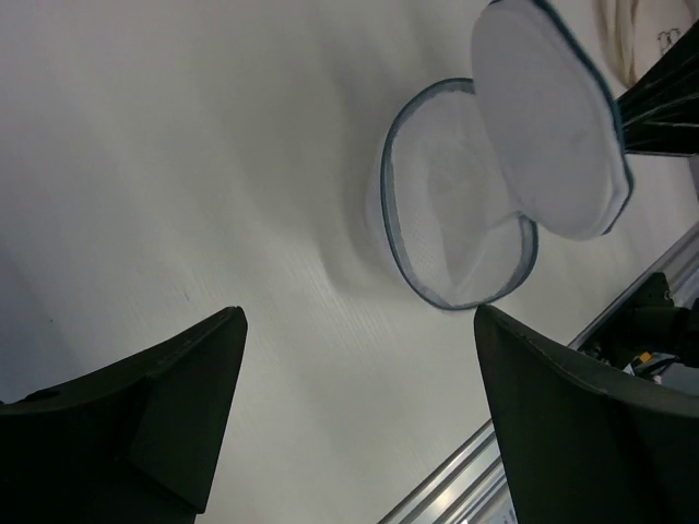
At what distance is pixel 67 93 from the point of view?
283 mm

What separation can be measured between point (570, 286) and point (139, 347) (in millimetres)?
484

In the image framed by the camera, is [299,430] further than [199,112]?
Yes

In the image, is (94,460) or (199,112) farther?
(199,112)

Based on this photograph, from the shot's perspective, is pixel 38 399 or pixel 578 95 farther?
pixel 578 95

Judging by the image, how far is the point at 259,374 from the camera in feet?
1.137

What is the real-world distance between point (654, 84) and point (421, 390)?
0.311 meters

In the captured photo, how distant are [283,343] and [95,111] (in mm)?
219

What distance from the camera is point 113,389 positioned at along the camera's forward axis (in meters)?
0.078

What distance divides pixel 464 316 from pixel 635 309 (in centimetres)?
29.9

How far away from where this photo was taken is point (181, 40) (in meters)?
0.317

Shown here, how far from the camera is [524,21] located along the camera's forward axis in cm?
21.0

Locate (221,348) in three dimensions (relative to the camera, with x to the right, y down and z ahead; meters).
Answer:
(-0.039, 0.025, 0.125)

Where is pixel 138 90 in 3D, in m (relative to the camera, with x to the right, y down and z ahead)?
(-0.156, -0.124, 0.304)

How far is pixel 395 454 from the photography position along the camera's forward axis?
41.0cm

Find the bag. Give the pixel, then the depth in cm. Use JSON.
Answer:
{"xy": [447, 225], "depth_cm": 43.8}

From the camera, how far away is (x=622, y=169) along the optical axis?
0.205 meters

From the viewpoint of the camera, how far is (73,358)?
286 mm
